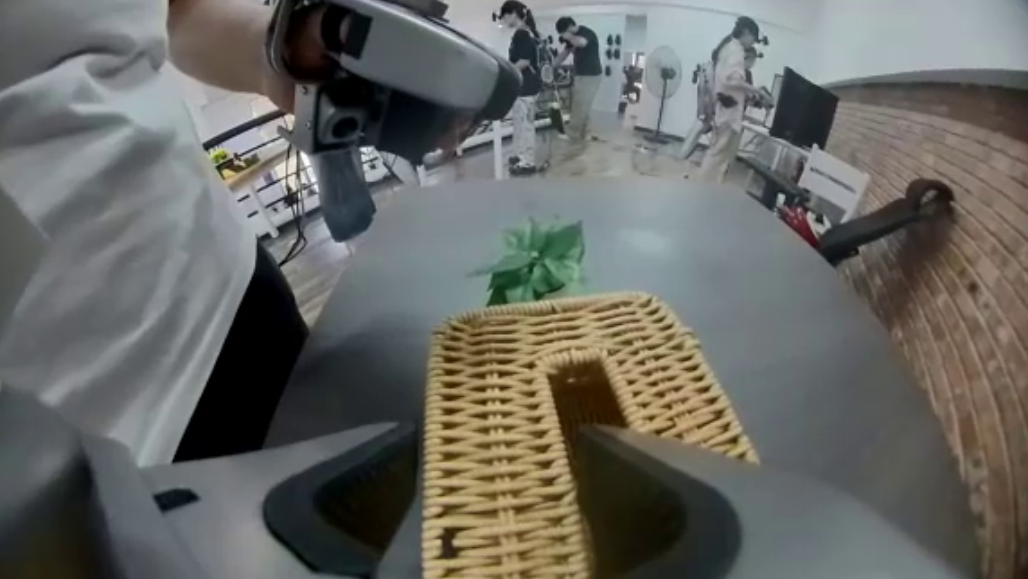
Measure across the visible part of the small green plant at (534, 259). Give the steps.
Physical size ≈ 8.6 cm
Edge pixels: (483, 266), (585, 254)
Size in the image = sqrt((585 - 483)^2 + (266 - 254)^2) = 103 px
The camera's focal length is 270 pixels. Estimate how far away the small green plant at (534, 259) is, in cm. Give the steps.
Distance = focal length * physical size / size in the image = 270 * 8.6 / 103 = 22.5 cm
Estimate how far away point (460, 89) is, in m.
0.088
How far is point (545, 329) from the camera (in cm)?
13.6
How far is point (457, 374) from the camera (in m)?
0.118
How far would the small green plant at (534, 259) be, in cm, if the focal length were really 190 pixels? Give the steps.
Distance = focal length * physical size / size in the image = 190 * 8.6 / 103 = 15.9 cm
